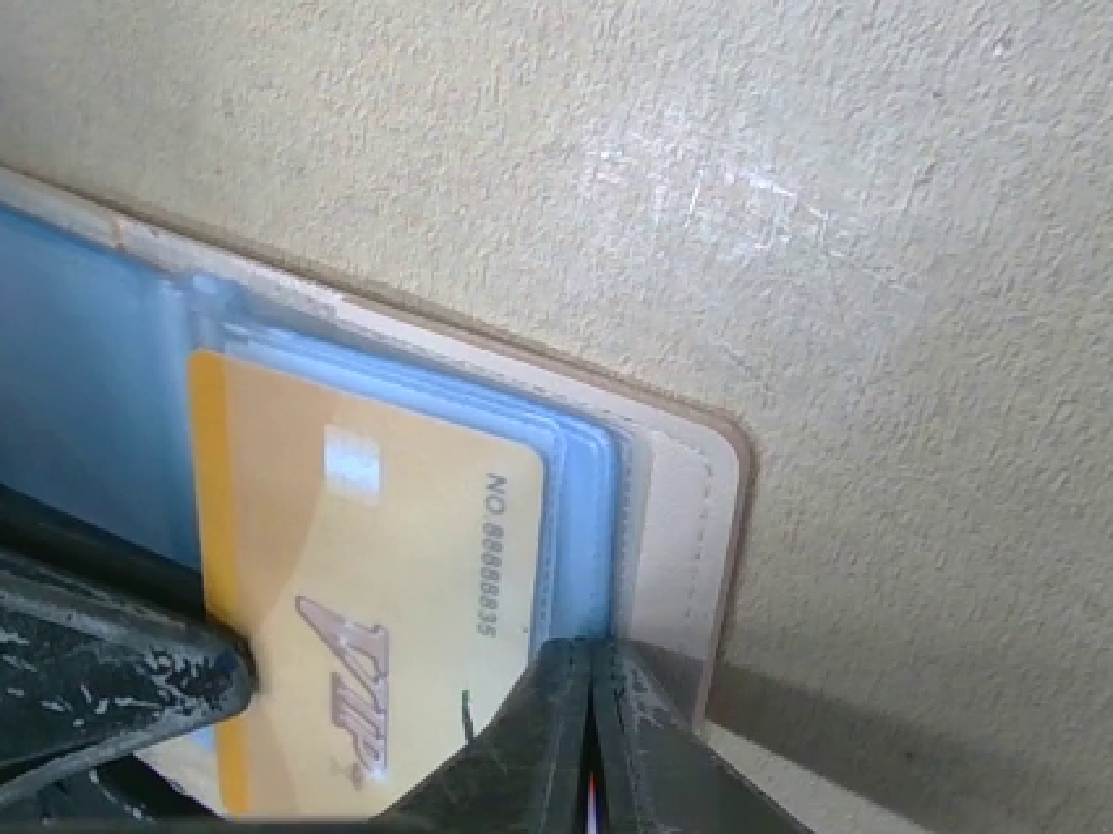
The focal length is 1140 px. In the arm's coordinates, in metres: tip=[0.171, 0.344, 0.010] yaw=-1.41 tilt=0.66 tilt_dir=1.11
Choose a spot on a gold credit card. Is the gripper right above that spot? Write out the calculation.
Gold credit card: pixel (372, 508)
Where the gripper would land: (620, 652)
Gap right in the image ≈ -0.034 m
Gap up in the image ≈ 0.017 m
Image right, in the arm's axes = (cos(yaw), sin(yaw)) = (cos(-1.41), sin(-1.41)) = (0.160, -0.987)
Image up, in the arm's axes = (-sin(yaw), cos(yaw)) = (0.987, 0.160)
Move = gap right · image right + gap up · image up = -0.034 · (0.160, -0.987) + 0.017 · (0.987, 0.160) = (0.011, 0.036) m
Goal = tip + move = (0.171, 0.344) + (0.011, 0.036) = (0.182, 0.380) m
Length of the move = √(0.011² + 0.036²) = 0.038 m
Lined up (within 0.02 m)? 0.038 ≥ 0.02, so no
